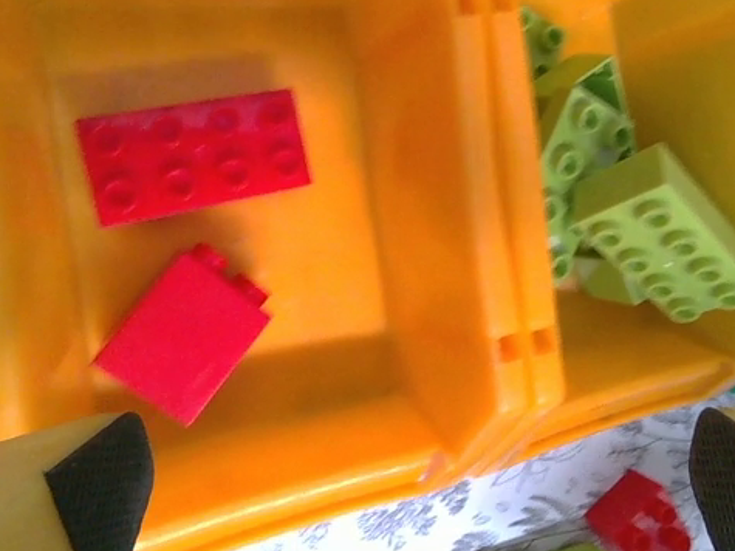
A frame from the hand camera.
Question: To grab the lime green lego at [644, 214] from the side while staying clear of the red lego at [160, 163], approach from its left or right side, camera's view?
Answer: right

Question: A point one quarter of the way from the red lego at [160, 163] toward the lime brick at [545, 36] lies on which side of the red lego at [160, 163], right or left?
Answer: right

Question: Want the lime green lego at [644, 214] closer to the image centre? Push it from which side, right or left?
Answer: right

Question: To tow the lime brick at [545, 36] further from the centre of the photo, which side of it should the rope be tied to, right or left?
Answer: right

